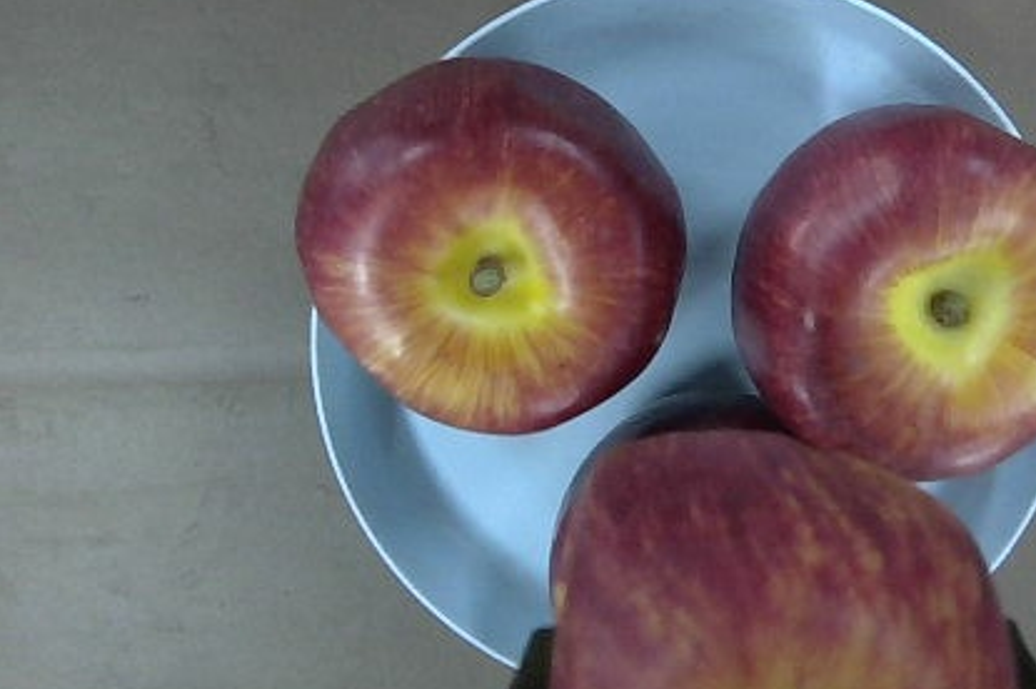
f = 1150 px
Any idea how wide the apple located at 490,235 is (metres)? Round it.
0.07 metres.
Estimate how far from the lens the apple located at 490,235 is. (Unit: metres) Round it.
0.22 metres.
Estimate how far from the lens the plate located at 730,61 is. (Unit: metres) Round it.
0.27 metres.
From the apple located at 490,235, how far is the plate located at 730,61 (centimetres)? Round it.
8 centimetres.
